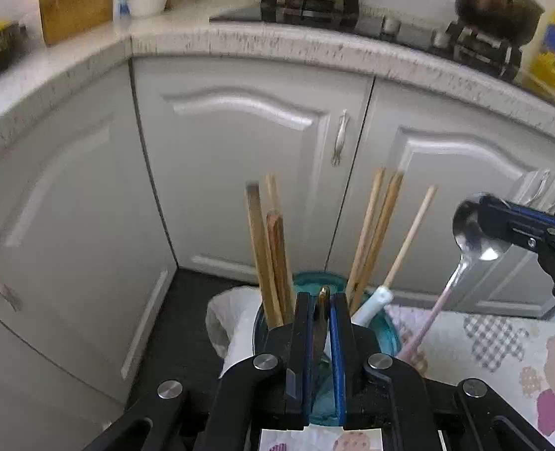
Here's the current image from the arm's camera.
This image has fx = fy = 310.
Prompt: Find the distance between the white ceramic spoon handle at (372, 305) and the camera.
[1] 22.3 centimetres [2] 12.7 centimetres
Response: 1

Prompt: Quick one: depth of the point at (388, 231)?
[1] 66.6 centimetres [2] 30.8 centimetres [3] 144.0 centimetres
Response: 1

Prompt: Calculate the distance from the point at (388, 231) to the white ceramic spoon handle at (372, 305).
[1] 48.1 centimetres [2] 22.3 centimetres
Response: 1

Prompt: Where along the depth axis is the point at (228, 172), counting from the camera?
[1] 139.8 centimetres [2] 63.5 centimetres [3] 94.2 centimetres
Response: 2

